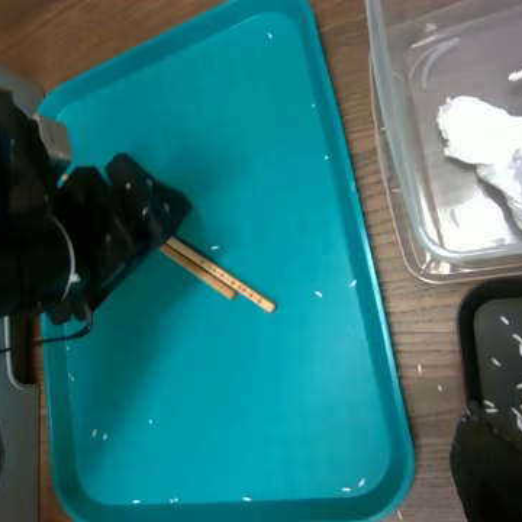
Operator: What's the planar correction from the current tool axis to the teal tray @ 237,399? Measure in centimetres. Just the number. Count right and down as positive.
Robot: (0.8, 17.6)
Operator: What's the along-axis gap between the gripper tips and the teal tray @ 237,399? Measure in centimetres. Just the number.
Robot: 21.1
